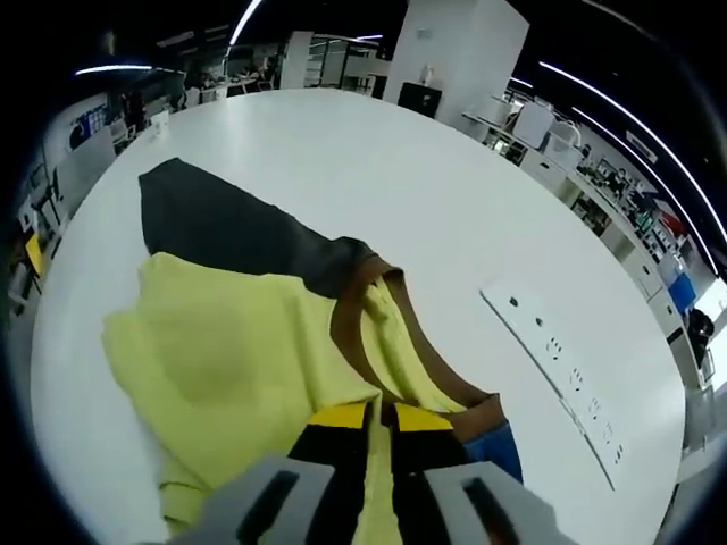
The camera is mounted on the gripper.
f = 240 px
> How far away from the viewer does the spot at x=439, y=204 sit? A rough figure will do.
11 inches
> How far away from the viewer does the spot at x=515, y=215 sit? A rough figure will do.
13 inches
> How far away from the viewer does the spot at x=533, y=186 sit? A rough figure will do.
20 inches
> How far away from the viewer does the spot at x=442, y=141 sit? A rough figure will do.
21 inches
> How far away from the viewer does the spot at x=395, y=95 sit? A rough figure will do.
80 inches
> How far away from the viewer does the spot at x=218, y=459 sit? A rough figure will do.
3 inches
